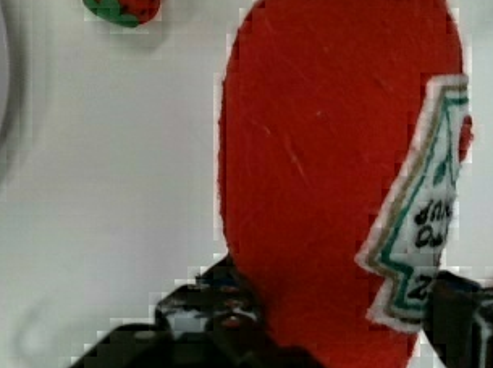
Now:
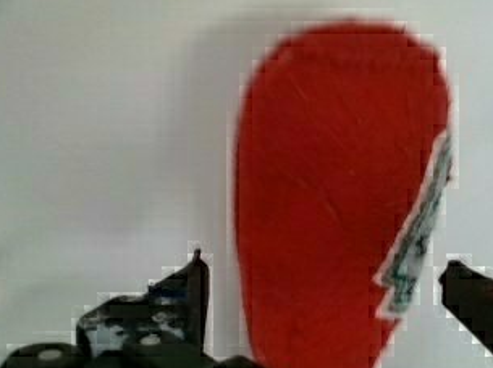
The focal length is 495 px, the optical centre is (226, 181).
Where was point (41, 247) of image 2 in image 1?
[173, 190]
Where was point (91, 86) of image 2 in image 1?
[184, 84]
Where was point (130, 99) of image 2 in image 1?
[211, 89]
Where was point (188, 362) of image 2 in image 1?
on the gripper
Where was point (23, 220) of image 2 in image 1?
[158, 175]
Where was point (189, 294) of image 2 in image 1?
on the gripper
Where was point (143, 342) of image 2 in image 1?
on the gripper
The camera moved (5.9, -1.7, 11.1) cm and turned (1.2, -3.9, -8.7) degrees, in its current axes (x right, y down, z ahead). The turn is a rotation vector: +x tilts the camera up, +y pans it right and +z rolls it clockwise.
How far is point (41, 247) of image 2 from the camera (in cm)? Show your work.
Match in image 1: (173, 190)
Lens distortion: small
Without the rotation = (173, 190) rotated by (-1.2, 3.9, 8.7) degrees = (205, 195)
Shift in x = 205 - 41 = 164 px
Pixels from centre = 205 - 226 = -21 px
Depth = (focal length × move right - pixels from centre × move ahead) / shift = (495 × 5.9 - (-21) × 11.1) / 164 = (2920.5 - (-233.1)) / 164 = 3153.6 / 164 = 19.2 cm
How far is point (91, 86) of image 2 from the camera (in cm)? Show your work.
Match in image 1: (184, 84)
Lens distortion: small
Without the rotation = (184, 84) rotated by (-1.2, 3.9, 8.7) degrees = (232, 92)
Shift in x = 232 - 91 = 141 px
Pixels from centre = 232 - 226 = 6 px
Depth = (focal length × move right - pixels from centre × move ahead) / shift = (495 × 5.9 - 6 × 11.1) / 141 = (2920.5 - 66.6) / 141 = 2853.9 / 141 = 20.2 cm
